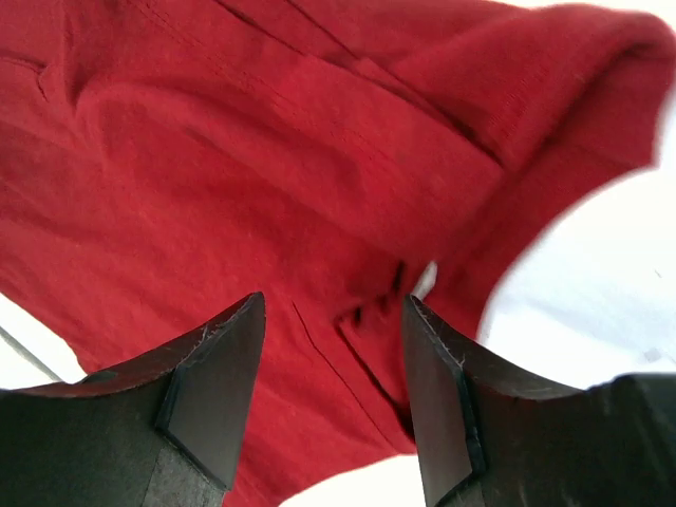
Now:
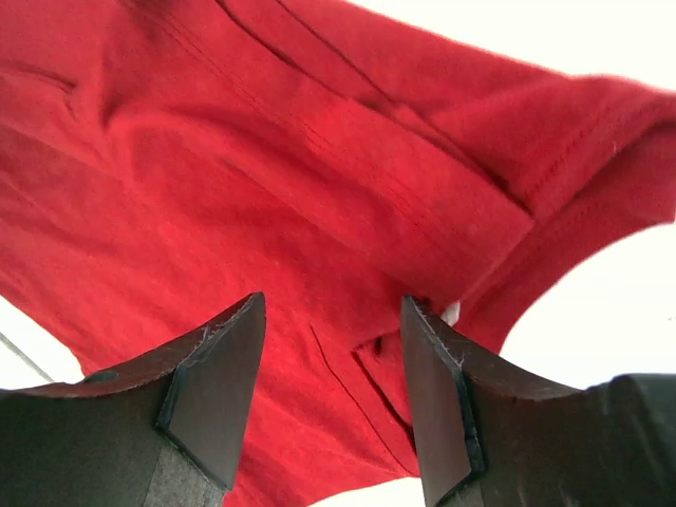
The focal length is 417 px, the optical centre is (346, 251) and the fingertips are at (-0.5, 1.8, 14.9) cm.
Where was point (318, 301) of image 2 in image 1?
[295, 274]
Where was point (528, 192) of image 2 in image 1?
[496, 139]
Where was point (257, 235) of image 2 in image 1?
[228, 206]
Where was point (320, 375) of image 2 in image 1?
[306, 354]
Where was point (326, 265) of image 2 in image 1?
[299, 234]
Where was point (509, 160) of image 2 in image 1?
[473, 105]
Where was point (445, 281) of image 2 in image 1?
[415, 239]
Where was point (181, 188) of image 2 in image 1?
[154, 165]
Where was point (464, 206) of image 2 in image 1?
[428, 158]
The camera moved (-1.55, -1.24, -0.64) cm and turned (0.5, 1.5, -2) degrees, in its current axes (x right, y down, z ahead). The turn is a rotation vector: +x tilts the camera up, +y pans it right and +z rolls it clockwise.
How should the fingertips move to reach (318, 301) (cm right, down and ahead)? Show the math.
Match in image 1: (295, 274)
Lens distortion: small
Corrected for the turn = (295, 274) rotated by (-0.5, -1.5, 2) degrees = (283, 276)
Parallax in x = 283 − 318 = -35 px
Pixels from centre = 283 − 346 = -63 px
Depth = (focal length × move right − pixels from centre × move ahead) / parallax = (417 × (-1.55) − (-63) × (-0.64)) / (-35) = (-646.35 − 40.32) / (-35) = -686.67 / (-35) = 19.6 cm
Right of the camera = (x − centre x) × depth / focal length = (318 − 346) × 19.6 / 417 = -1.3 cm
Down from the camera = (y − centre y) × depth / focal length = (301 − 251) × 19.6 / 417 = 2.4 cm
From the fingertips = (right, down, depth) − fingertips = (-1.3, 2.4, 19.6) − (-0.5, 1.8, 14.9) = (-0.8, 0.6, 4.7) cm
Between the fingers? no
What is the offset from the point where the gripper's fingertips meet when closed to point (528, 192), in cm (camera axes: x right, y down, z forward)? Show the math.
Match in image 1: (496, 139)
Lens distortion: small
Corrected for the turn = (496, 139) rotated by (-0.5, -1.5, 2) degrees = (487, 149)
Parallax in y = 149 − 192 = -43 px
Pixels from centre = 149 − 251 = -102 px
Depth = (focal length × move down − pixels from centre × move ahead) / parallax = (417 × (-1.24) − (-102) × (-0.64)) / (-43) = (-517.08 − 65.28) / (-43) = -582.36 / (-43) = 13.5 cm
Right of the camera = (x − centre x) × depth / focal length = (528 − 346) × 13.5 / 417 = 5.9 cm
Down from the camera = (y − centre y) × depth / focal length = (192 − 251) × 13.5 / 417 = -1.9 cm
From the fingertips = (right, down, depth) − fingertips = (5.9, -1.9, 13.5) − (-0.5, 1.8, 14.9) = (6.4, -3.7, -1.4) cm
Between the fingers? no
